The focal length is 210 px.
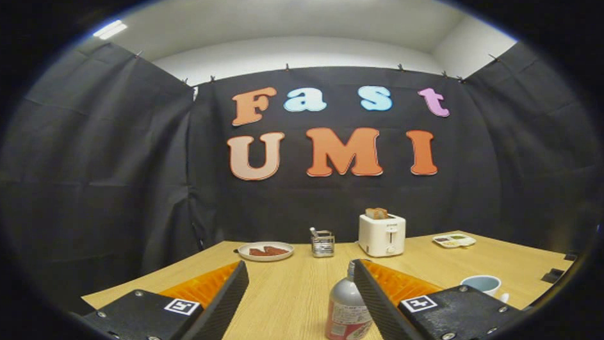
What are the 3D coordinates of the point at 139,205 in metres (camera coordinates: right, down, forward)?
(-0.700, 0.157, 0.698)

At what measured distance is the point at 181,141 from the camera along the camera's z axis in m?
0.962

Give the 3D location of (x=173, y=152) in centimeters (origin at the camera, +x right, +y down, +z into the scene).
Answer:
(-64.6, -11.8, 92.5)

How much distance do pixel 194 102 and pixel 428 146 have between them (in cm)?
128.2

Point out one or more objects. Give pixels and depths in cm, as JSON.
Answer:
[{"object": "pale wooden table", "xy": [289, 323], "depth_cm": 26.7}, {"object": "red label", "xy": [346, 311], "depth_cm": 19.9}]

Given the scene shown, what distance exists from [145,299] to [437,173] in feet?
3.515

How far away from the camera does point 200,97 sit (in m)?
1.061

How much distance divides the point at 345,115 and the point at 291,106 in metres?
0.265

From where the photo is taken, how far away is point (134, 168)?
2.254 ft

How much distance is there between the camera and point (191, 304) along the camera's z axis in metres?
0.066

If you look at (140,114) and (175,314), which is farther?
(140,114)

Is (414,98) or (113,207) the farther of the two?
(414,98)

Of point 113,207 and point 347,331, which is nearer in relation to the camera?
point 347,331

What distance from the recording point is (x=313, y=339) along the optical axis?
214 mm

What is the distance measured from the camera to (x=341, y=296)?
210 millimetres

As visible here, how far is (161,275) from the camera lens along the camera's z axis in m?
0.435

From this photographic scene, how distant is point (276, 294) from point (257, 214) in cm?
57.1

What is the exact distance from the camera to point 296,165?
0.941 m
